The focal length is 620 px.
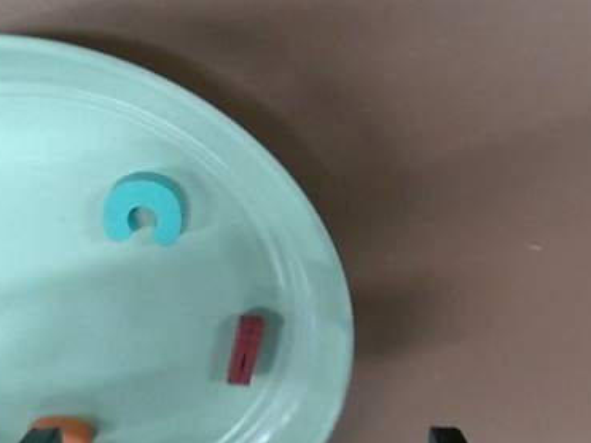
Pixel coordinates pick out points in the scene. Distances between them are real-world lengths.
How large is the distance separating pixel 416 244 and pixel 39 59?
132 millimetres

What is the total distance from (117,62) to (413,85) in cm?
9.0

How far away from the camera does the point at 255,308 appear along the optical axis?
0.211 m

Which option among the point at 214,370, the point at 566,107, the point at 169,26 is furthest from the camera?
the point at 214,370

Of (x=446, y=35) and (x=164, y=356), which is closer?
(x=446, y=35)

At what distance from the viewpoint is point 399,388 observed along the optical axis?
239 millimetres

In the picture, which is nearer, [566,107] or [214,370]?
[566,107]

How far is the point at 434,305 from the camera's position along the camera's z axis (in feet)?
0.739

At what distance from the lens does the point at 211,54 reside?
182 mm

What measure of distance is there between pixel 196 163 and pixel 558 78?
0.117 m

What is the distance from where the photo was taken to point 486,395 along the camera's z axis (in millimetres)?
245

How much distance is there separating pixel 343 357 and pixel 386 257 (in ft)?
0.127

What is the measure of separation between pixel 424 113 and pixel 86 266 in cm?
12.0

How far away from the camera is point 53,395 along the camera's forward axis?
0.221 meters

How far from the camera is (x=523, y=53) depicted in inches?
7.51

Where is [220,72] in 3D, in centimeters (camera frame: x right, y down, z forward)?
(-2.3, -4.5, 18.5)

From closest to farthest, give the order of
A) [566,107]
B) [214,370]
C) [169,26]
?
[169,26] < [566,107] < [214,370]

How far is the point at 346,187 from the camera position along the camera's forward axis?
0.203m

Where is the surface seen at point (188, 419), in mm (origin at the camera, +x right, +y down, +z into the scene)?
(-39, 73, 228)

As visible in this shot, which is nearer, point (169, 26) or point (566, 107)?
point (169, 26)

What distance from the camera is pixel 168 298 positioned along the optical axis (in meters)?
0.209

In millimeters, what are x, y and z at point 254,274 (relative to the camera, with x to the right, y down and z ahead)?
(-14, 18, 205)
